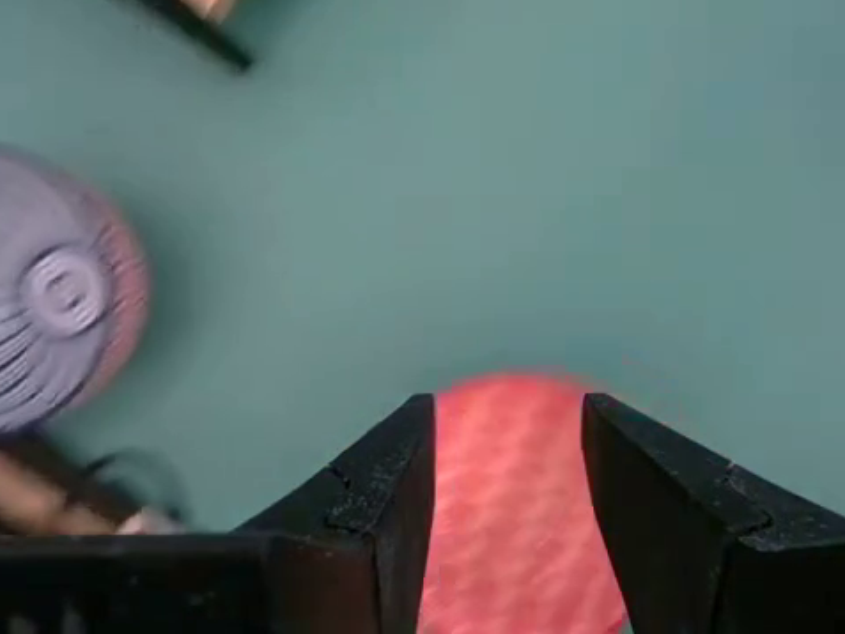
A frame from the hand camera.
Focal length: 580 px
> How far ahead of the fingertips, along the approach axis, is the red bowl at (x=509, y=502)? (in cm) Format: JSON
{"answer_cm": 10.9}
